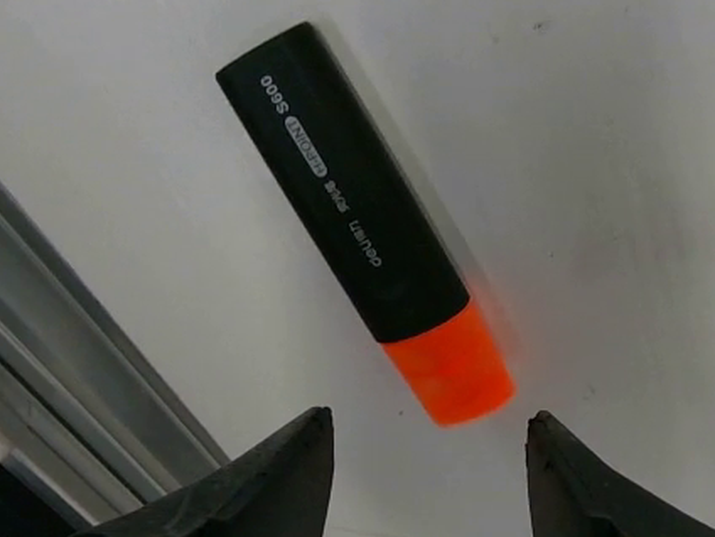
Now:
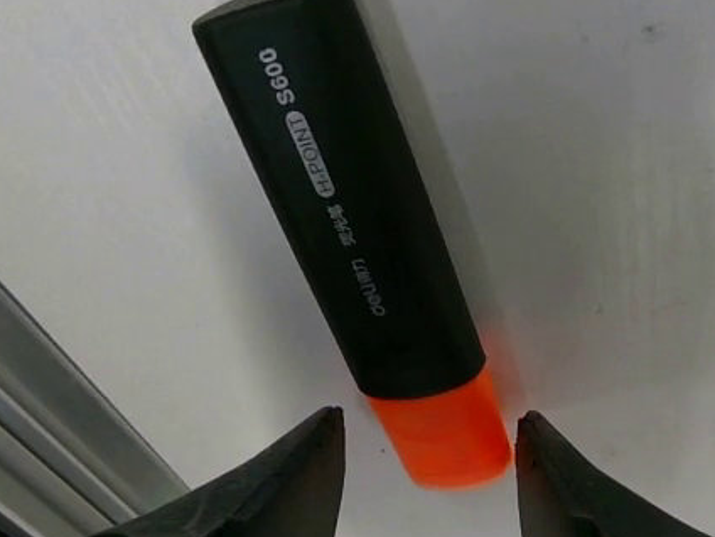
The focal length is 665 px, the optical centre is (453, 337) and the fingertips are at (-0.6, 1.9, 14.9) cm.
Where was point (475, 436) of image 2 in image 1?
[476, 366]
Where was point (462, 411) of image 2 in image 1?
[460, 342]
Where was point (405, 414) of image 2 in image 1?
[413, 352]
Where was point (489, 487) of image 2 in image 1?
[500, 415]
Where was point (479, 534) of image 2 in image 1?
[502, 485]
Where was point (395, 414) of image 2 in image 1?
[405, 354]
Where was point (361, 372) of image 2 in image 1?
[372, 320]
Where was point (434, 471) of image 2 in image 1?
[449, 405]
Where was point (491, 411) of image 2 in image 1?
[483, 344]
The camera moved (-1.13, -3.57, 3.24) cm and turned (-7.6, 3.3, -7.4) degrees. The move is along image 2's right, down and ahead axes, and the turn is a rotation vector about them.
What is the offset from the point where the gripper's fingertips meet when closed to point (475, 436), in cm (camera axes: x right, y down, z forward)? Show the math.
Same point in image 1: (476, 366)
Lens distortion: small
Corrected for the turn = (476, 366) rotated by (7.6, -3.3, 7.4) degrees = (440, 278)
Disparity in y = 278 - 436 = -158 px
Pixels from centre = 278 - 337 = -59 px
Depth = (focal length * move down - pixels from centre * move ahead) / disparity = (665 * (-3.57) - (-59) * 3.24) / (-158) = (-2374.05 - (-191.16)) / (-158) = -2182.89 / (-158) = 13.8 cm
Right of the camera = (x - centre x) * depth / focal length = (475 - 453) * 13.8 / 665 = 0.5 cm
Down from the camera = (y - centre y) * depth / focal length = (436 - 337) * 13.8 / 665 = 2.1 cm
Offset = (right, down, depth) - fingertips = (0.5, 2.1, 13.8) - (-0.6, 1.9, 14.9) = (1.1, 0.2, -1.1) cm
Would closing now pinch that exact spot? yes
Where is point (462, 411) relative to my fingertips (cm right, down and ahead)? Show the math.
Same point in image 1: (460, 342)
Lens distortion: small
Corrected for the turn = (460, 342) rotated by (7.6, -3.3, 7.4) degrees = (427, 252)
Disparity in y = 252 - 411 = -159 px
Pixels from centre = 252 - 337 = -85 px
Depth = (focal length * move down - pixels from centre * move ahead) / disparity = (665 * (-3.57) - (-85) * 3.24) / (-159) = (-2374.05 - (-275.4)) / (-159) = -2098.65 / (-159) = 13.2 cm
Right of the camera = (x - centre x) * depth / focal length = (462 - 453) * 13.2 / 665 = 0.2 cm
Down from the camera = (y - centre y) * depth / focal length = (411 - 337) * 13.2 / 665 = 1.5 cm
Offset = (right, down, depth) - fingertips = (0.2, 1.5, 13.2) - (-0.6, 1.9, 14.9) = (0.8, -0.4, -1.7) cm
Would closing now pinch that exact spot? maybe
